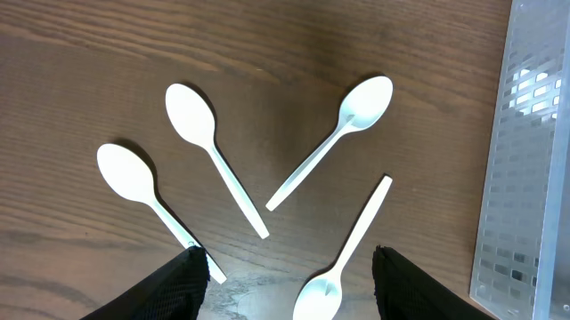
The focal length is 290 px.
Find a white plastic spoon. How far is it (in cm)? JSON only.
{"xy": [191, 116], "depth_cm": 27.4}
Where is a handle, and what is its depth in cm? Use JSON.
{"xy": [236, 189], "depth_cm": 27.7}
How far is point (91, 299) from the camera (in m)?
0.266
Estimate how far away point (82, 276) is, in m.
0.268
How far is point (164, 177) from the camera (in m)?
0.279
